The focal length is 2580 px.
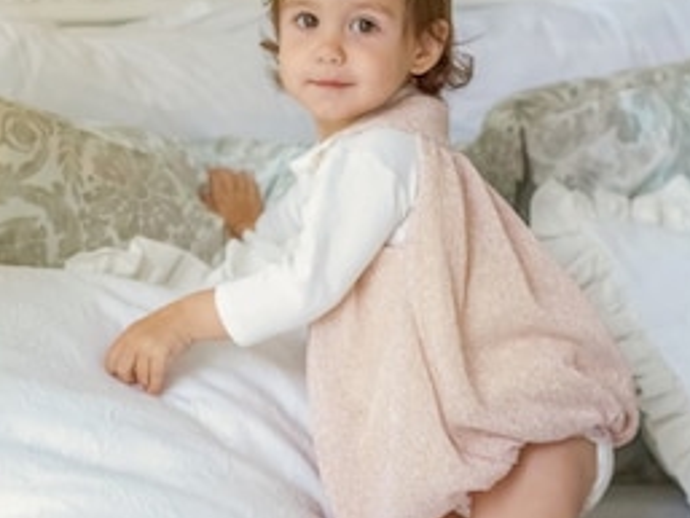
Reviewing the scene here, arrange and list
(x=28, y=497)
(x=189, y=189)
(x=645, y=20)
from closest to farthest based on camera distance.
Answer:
(x=28, y=497) < (x=189, y=189) < (x=645, y=20)

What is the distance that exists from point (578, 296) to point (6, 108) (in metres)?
0.52

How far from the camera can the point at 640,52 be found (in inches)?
106

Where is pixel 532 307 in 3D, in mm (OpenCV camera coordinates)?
(145, 37, 1992)

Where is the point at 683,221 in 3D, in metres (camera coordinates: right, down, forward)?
(0.31, -0.03, 2.35)

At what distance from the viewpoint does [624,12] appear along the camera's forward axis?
8.93 ft

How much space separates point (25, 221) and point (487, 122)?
1.56 ft

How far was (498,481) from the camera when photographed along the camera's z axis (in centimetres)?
198

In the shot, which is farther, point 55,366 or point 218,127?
point 218,127

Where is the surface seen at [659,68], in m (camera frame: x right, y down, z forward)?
(0.30, -0.18, 2.49)

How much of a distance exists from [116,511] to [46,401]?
0.39ft

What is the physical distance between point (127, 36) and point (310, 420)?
2.13 ft

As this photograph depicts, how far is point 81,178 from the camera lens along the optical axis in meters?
2.20

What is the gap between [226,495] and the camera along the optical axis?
190cm

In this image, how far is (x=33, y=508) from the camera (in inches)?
71.9

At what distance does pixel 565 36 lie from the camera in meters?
2.66

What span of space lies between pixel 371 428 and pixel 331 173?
20 cm

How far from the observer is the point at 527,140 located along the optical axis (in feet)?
7.80

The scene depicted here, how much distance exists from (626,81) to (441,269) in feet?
1.83

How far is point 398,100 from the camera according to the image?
2.08m

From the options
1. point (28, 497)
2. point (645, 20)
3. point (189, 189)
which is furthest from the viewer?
point (645, 20)

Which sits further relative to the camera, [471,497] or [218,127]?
[218,127]

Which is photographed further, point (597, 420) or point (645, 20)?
point (645, 20)
